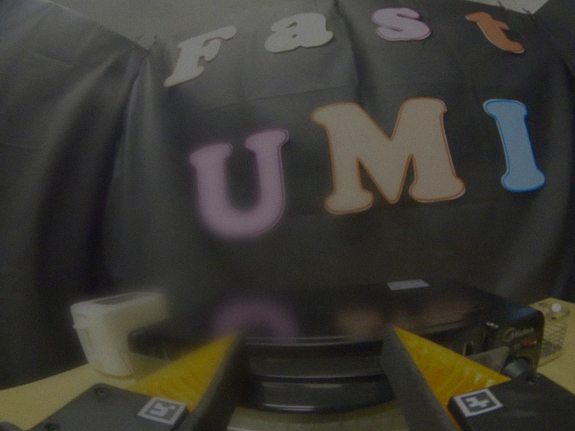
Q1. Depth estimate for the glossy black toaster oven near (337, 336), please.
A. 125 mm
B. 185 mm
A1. B

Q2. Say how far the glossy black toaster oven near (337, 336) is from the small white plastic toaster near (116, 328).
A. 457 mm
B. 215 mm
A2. A

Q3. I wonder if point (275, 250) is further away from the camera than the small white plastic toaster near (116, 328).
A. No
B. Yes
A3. B

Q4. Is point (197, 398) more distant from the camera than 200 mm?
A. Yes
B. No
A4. B

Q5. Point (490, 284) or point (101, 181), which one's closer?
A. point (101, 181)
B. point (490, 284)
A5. B

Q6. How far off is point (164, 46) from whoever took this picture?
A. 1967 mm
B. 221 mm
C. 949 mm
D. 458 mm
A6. C

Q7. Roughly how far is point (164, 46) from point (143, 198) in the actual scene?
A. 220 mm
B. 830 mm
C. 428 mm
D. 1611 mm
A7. B

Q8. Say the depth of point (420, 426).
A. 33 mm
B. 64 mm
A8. B

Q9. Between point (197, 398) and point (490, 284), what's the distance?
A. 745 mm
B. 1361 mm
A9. A

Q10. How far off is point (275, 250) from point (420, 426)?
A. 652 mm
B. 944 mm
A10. A

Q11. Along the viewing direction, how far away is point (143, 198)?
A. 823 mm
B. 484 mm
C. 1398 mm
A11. A

